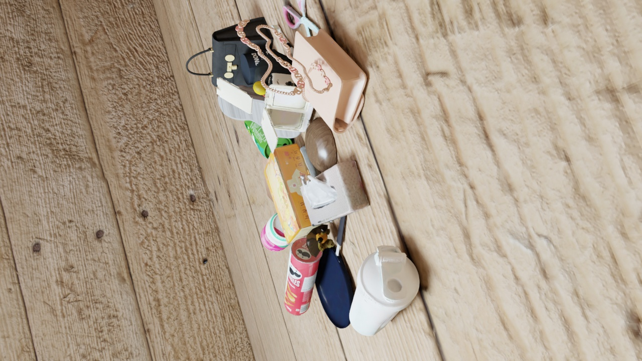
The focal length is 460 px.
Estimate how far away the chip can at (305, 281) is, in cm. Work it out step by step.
Edges: (306, 238), (288, 312)
True size across the view ≈ 18.7 cm
Size in the image = √((306 - 288)² + (312 - 238)²) = 76 px
Distance from the camera = focal length × true size / size in the image = 460 × 18.7 / 76 = 113.2 cm
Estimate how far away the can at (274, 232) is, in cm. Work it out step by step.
Edges: (270, 217), (282, 250)
True size across the view ≈ 9.6 cm
Size in the image = √((282 - 270)² + (250 - 217)²) = 35 px
Distance from the camera = focal length × true size / size in the image = 460 × 9.6 / 35 = 126.2 cm
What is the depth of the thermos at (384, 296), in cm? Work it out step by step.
Edges: (350, 323), (413, 263)
True size across the view ≈ 14.6 cm
Size in the image = √((413 - 350)² + (323 - 263)²) = 87 px
Distance from the camera = focal length × true size / size in the image = 460 × 14.6 / 87 = 77.2 cm
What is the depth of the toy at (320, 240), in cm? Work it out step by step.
Edges: (306, 244), (329, 232)
True size across the view ≈ 5.6 cm
Size in the image = √((329 - 306)² + (244 - 232)²) = 26 px
Distance from the camera = focal length × true size / size in the image = 460 × 5.6 / 26 = 99.1 cm
